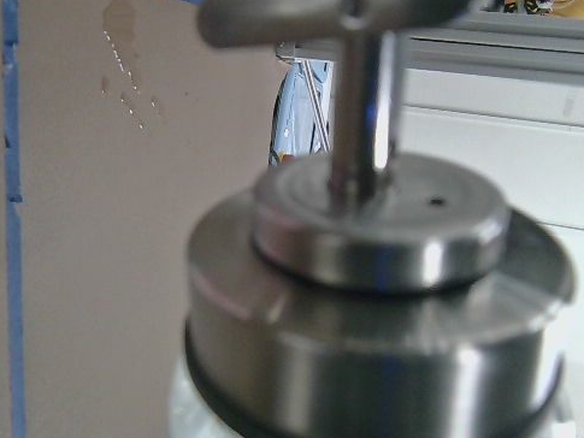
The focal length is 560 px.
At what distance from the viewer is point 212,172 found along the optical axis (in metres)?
0.528

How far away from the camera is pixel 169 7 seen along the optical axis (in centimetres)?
40.6

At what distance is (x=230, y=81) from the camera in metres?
0.532

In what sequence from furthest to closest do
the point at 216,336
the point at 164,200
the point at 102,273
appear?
the point at 164,200 > the point at 102,273 > the point at 216,336

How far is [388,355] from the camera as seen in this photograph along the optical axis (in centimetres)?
16.8

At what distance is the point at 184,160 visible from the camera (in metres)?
0.470

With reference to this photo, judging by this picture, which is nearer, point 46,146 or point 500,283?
point 500,283

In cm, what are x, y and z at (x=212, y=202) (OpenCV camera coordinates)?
(-7.7, -1.6, 53.9)

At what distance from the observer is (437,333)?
176mm

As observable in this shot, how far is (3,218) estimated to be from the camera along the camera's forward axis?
28.8 cm

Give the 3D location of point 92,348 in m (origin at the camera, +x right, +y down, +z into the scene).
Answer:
(-0.139, 0.090, 0.386)

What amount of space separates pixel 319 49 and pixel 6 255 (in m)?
0.409

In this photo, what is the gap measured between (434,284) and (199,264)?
3.38 inches

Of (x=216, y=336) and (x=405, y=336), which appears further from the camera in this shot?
(x=216, y=336)

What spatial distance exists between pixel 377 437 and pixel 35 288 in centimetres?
23.0

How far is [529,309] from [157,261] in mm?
317

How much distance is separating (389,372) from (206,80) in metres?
0.369

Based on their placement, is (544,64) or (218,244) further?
(544,64)

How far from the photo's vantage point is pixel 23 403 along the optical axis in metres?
0.327

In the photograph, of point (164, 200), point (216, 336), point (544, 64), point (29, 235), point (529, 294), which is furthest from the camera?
point (544, 64)

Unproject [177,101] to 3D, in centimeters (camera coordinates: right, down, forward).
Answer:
(-9.1, -9.3, 44.3)

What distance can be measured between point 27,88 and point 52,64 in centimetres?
2.3

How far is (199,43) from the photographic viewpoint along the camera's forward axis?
0.459 metres
